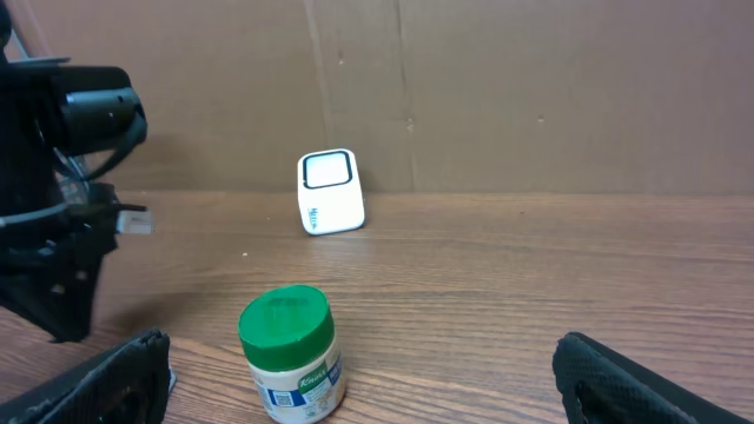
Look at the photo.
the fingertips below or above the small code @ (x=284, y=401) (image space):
Above
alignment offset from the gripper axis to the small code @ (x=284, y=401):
Left by 0.061 meters and down by 0.154 meters
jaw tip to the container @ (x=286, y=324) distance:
0.183 meters
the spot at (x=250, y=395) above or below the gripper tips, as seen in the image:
Below
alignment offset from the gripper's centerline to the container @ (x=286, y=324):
Left by 0.060 meters and down by 0.109 meters
